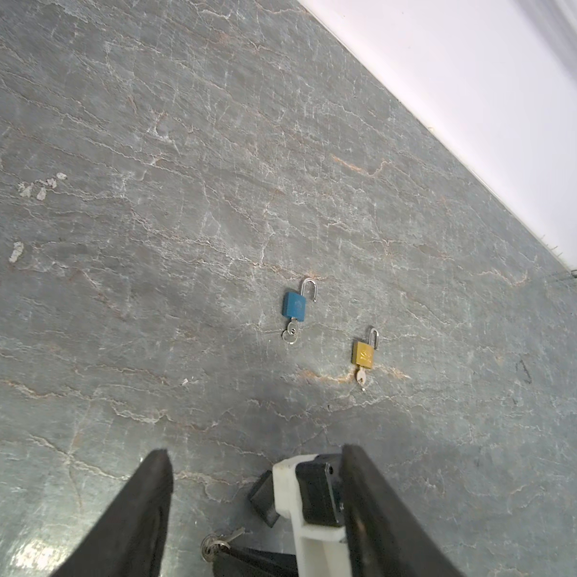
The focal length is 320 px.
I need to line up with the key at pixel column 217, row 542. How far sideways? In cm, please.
2.6 centimeters to the left.
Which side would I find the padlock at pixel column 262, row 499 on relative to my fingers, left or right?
Right.
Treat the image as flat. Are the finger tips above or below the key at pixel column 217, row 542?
Above.
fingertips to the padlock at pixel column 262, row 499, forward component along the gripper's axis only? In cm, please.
11.1 centimeters.
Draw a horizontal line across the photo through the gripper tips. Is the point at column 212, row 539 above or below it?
Below.
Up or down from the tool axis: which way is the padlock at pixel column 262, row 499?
Down.
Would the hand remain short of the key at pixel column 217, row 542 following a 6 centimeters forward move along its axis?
Yes.
